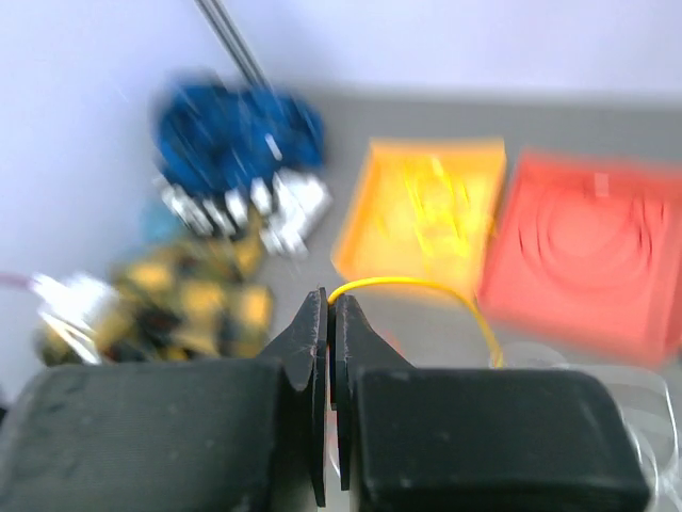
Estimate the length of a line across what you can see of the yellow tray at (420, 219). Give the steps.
True size ≈ 18.5 cm
Edges: (355, 199), (493, 220)
Size in pixels = √((493 − 355)² + (220 − 199)²) = 140 px
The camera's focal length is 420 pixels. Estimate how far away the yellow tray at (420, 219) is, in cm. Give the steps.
Distance from the camera = focal length × true size / size in pixels = 420 × 18.5 / 140 = 55.5 cm
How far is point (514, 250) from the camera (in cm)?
51.1
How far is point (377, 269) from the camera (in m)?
0.565
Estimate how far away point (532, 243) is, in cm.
50.6
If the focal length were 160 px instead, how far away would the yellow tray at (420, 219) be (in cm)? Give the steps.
Distance from the camera = focal length × true size / size in pixels = 160 × 18.5 / 140 = 21.1 cm
